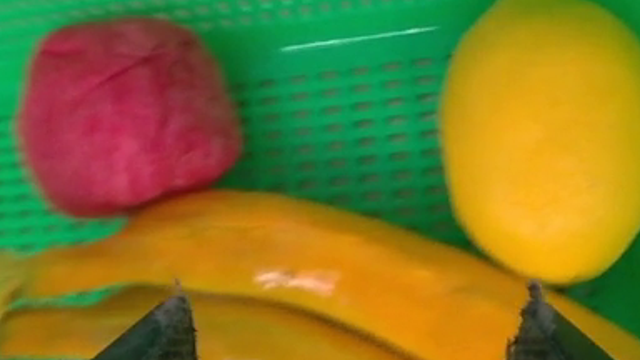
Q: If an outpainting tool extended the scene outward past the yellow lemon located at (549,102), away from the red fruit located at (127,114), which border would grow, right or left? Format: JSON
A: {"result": "right"}
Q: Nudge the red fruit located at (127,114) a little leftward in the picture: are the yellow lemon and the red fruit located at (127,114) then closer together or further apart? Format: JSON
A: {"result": "further apart"}
